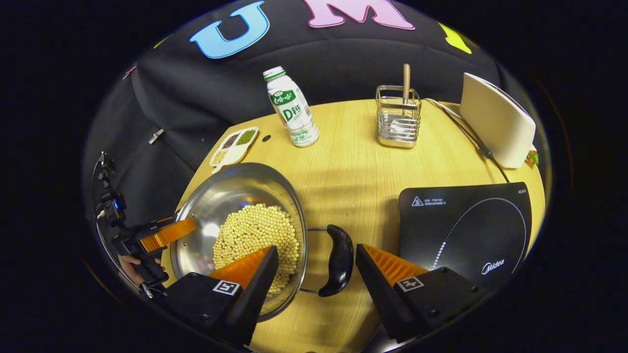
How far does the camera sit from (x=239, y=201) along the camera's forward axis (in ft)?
0.924

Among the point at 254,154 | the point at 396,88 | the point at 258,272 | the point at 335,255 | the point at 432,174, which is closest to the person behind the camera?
the point at 258,272

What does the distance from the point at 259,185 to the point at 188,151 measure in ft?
2.965

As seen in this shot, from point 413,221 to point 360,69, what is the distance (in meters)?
0.568

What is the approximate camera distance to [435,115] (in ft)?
0.952

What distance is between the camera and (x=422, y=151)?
9.62 inches

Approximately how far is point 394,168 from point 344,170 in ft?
0.299

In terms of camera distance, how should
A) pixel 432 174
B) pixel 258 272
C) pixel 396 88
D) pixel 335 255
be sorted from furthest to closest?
pixel 396 88
pixel 432 174
pixel 335 255
pixel 258 272

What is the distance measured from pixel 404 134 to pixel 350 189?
15.3 cm

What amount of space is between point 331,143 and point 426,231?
26.9 cm

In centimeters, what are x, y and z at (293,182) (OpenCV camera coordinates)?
(-4.0, 0.3, 29.5)

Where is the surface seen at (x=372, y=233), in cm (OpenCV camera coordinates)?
(7.9, 8.1, 19.3)

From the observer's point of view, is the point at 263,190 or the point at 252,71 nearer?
the point at 263,190

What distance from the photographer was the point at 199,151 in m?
0.793

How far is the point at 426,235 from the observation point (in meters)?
0.122

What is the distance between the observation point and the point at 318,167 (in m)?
0.300

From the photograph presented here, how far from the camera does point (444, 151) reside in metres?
0.225

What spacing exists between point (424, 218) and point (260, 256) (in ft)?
0.554

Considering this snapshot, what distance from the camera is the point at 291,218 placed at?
0.237 meters

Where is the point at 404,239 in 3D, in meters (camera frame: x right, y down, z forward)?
(0.092, 0.068, 0.131)

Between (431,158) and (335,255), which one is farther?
(431,158)

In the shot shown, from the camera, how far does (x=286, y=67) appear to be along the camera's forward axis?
1.369 ft

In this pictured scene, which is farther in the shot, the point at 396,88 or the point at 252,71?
the point at 252,71
